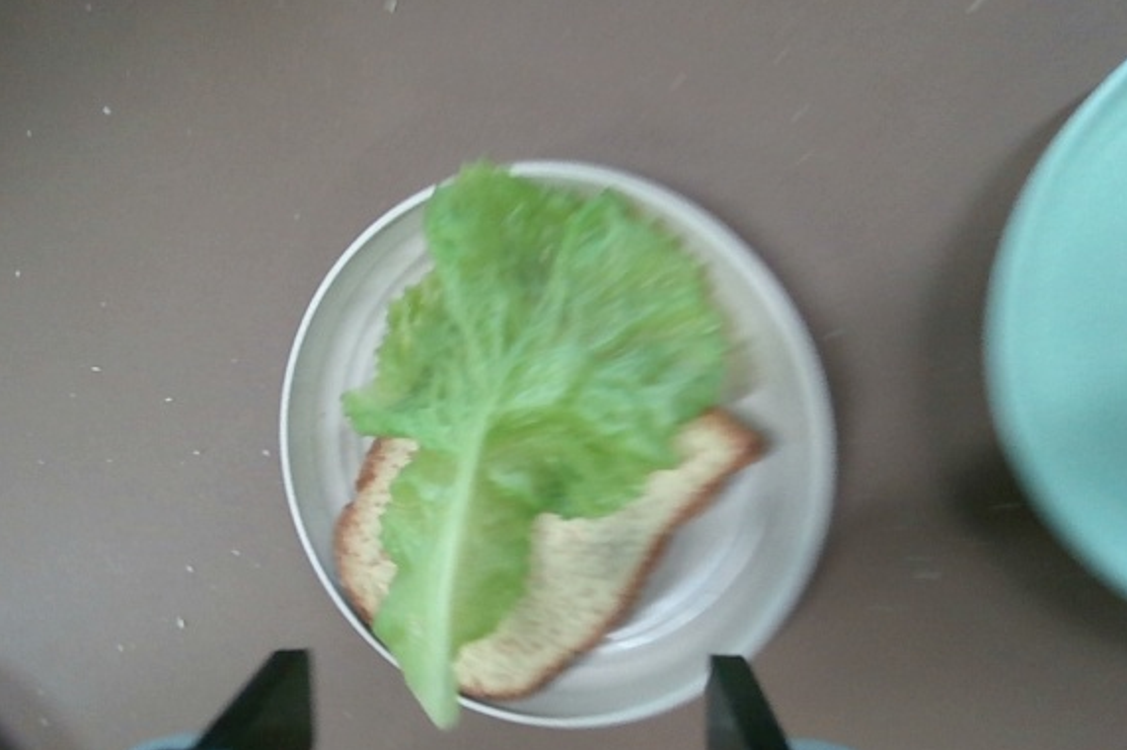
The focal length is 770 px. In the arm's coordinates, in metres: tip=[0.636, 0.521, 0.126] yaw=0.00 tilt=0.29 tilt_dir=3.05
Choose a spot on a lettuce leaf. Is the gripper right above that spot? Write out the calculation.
Lettuce leaf: at (547, 364)
Where the gripper would land: (616, 551)
Error right in the image ≈ -0.019 m
Error up in the image ≈ 0.064 m
Image right, in the arm's axes = (cos(yaw), sin(yaw)) = (cos(0.00), sin(0.00)) = (1.000, 0.000)
Image up, in the arm's axes = (-sin(yaw), cos(yaw)) = (0.000, 1.000)
Move = error right * image right + error up * image up = -0.019 * (1.000, 0.000) + 0.064 * (0.000, 1.000) = (-0.019, 0.064) m
Target = tip + move = (0.636, 0.521) + (-0.019, 0.064) = (0.617, 0.585) m
Distance to move = sqrt((-0.019)^2 + 0.064^2) = 0.067 m
Lined up (within 0.02 m)? 0.067 >= 0.02, so no
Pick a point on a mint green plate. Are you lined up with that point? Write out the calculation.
Mint green plate: at (1090, 299)
Where the gripper would land: (616, 551)
Error right in the image ≈ 0.143 m
Error up in the image ≈ 0.083 m
Image right, in the arm's axes = (cos(yaw), sin(yaw)) = (cos(0.00), sin(0.00)) = (1.000, 0.000)
Image up, in the arm's axes = (-sin(yaw), cos(yaw)) = (0.000, 1.000)
Move = error right * image right + error up * image up = 0.143 * (1.000, 0.000) + 0.083 * (0.000, 1.000) = (0.143, 0.083) m
Target = tip + move = (0.636, 0.521) + (0.143, 0.083) = (0.779, 0.604) m
Distance to move = sqrt(0.143^2 + 0.083^2) = 0.165 m
Lined up (within 0.02 m)? 0.165 >= 0.02, so no
